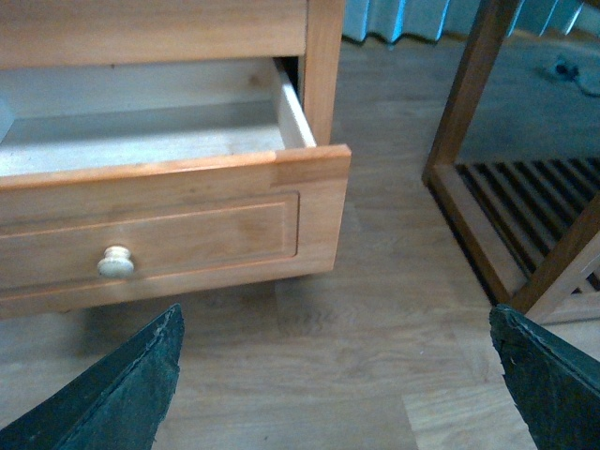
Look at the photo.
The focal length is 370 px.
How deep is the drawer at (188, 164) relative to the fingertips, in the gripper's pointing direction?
16.6 centimetres
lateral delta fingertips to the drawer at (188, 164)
left: 8.5 centimetres
